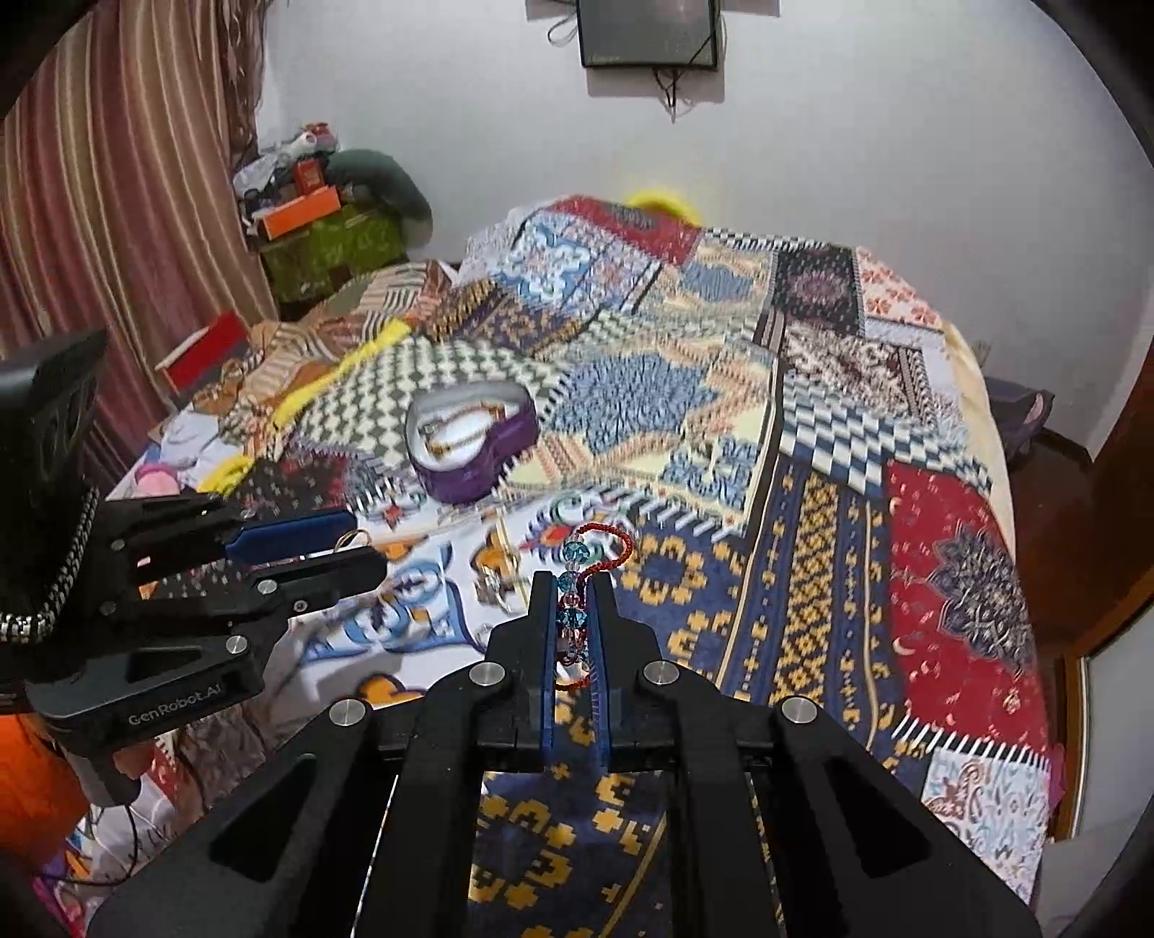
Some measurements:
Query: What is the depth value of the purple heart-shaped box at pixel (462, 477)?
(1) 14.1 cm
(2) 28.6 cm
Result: (2)
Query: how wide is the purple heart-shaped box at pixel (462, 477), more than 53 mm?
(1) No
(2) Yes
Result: (2)
